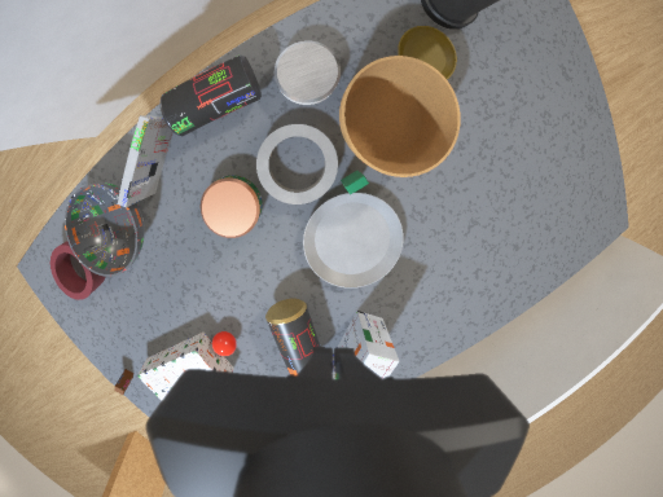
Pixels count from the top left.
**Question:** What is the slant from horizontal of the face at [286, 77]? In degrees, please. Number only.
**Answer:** 0

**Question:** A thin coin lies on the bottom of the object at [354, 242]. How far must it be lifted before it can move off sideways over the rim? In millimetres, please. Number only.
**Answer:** 14

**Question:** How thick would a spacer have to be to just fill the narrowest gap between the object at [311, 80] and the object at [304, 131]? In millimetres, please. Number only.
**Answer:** 28

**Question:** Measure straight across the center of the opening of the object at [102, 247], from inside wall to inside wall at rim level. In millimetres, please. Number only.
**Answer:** 135

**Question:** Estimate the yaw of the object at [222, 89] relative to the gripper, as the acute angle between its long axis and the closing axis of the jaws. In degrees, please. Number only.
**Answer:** 24

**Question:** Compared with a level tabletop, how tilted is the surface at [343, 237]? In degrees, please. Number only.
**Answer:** 0

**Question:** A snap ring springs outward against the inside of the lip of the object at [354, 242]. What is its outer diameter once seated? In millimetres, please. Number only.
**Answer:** 146

